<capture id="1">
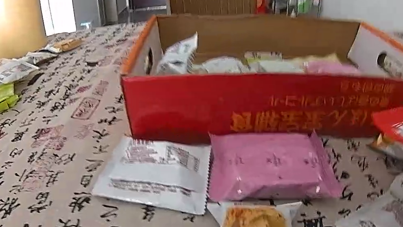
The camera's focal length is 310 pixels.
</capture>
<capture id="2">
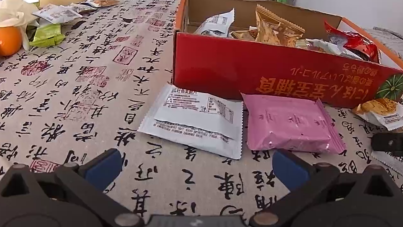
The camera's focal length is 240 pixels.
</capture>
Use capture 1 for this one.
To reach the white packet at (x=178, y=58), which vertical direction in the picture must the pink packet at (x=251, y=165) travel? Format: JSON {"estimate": "up"}
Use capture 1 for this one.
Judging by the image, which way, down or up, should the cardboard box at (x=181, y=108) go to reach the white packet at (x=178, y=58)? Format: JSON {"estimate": "up"}
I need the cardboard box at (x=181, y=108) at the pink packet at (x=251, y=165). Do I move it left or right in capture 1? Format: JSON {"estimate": "right"}
